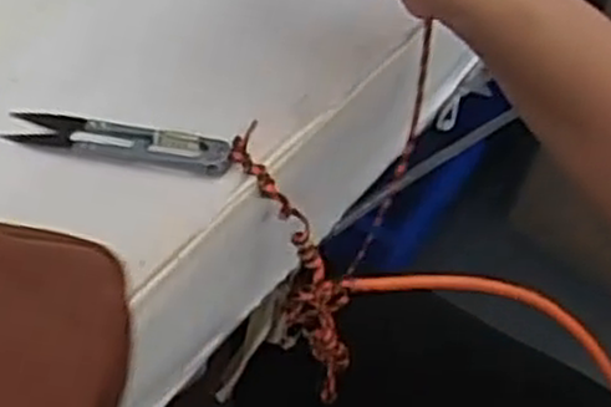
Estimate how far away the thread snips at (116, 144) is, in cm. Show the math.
Edge pixels: (11, 116), (233, 152)
Physical span ≈ 10.0 cm
Apparent span = √((233 − 11)² + (152 − 116)²) = 225 px
Focal length ≈ 970 px
Depth = focal length × physical span / apparent span = 970 × 10.0 / 225 = 43.1 cm
